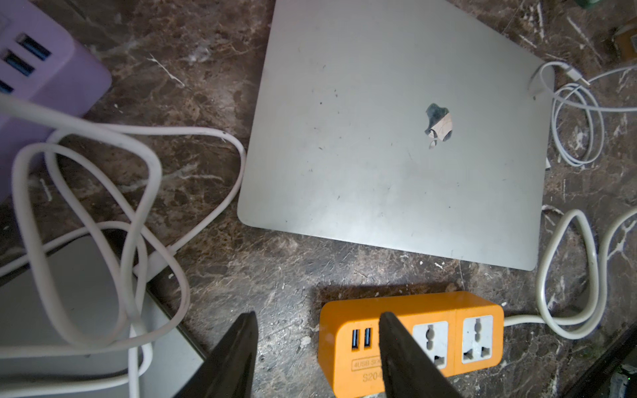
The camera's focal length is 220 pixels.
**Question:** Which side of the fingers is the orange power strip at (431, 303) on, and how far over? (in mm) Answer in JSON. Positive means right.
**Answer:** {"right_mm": 95}

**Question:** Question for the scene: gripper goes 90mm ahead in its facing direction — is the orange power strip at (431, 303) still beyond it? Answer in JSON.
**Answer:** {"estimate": false}

